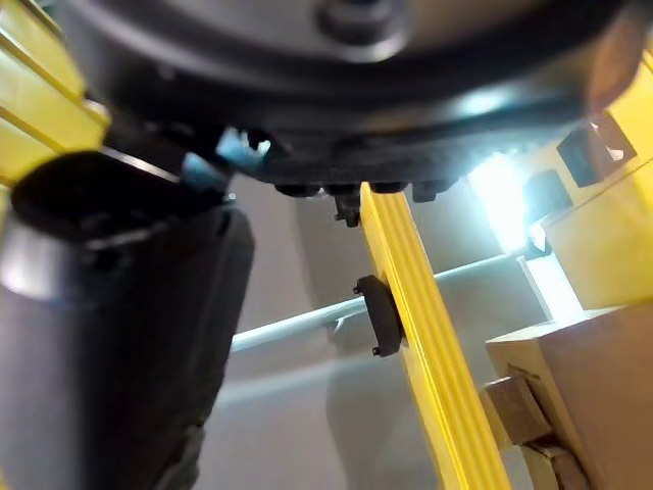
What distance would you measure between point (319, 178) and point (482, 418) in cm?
37.7

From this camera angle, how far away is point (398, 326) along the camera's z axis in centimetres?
44.7

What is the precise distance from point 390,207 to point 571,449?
541mm

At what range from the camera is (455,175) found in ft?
0.230

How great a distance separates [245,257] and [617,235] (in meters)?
0.888

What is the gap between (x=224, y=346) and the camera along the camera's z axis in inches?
2.89

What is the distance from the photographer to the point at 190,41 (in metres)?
0.041

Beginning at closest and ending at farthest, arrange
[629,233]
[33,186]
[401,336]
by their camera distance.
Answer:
[33,186] < [401,336] < [629,233]

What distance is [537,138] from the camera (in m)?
0.053

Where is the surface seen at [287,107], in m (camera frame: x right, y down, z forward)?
(-0.007, -0.022, 0.047)

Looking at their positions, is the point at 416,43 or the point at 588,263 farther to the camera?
the point at 588,263

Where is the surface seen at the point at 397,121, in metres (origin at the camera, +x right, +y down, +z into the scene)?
(0.010, -0.020, 0.049)

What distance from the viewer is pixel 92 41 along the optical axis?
0.130 ft

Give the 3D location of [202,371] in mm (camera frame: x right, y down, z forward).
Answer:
(-29, 26, 68)

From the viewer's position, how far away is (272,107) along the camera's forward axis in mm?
47

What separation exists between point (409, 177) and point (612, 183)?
0.829 meters

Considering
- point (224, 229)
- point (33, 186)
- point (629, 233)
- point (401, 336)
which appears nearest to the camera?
point (33, 186)

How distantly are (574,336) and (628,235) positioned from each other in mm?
293

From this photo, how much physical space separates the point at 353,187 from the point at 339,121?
5.1cm

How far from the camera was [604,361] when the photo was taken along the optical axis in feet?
1.756

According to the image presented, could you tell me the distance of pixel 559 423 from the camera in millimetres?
552

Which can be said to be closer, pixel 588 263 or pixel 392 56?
pixel 392 56

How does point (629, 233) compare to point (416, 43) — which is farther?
point (629, 233)
